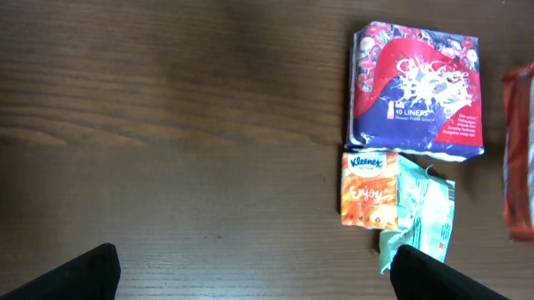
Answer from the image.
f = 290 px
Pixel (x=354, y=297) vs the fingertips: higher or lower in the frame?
lower
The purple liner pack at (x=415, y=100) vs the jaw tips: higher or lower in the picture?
higher
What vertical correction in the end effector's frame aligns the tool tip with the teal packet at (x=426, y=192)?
down 8.3 cm
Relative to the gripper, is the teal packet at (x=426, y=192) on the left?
no
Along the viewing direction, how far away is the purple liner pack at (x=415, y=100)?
26.4 cm
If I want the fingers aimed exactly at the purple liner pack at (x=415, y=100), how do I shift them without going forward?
right 15.0 cm; up 0.6 cm
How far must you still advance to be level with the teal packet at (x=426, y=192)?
17.2 cm
